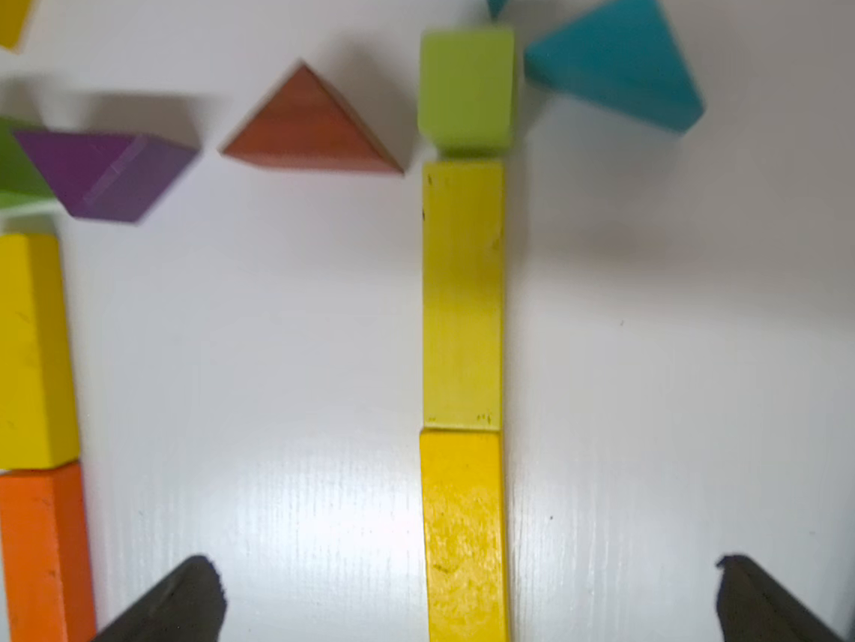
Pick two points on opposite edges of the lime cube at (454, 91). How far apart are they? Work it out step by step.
Real size ~ 3.3 cm
Edges: (419, 91), (518, 91)
Size in the image = 518 - 419 = 99 px
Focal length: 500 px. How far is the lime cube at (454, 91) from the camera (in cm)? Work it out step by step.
Depth = focal length * real size / size in the image = 500 * 3.3 / 99 = 16.7 cm
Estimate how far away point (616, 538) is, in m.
0.198
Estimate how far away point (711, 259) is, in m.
0.188
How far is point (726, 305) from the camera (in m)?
0.188
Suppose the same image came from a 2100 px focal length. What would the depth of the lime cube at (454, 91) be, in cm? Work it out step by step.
Depth = focal length * real size / size in the image = 2100 * 3.3 / 99 = 70.0 cm
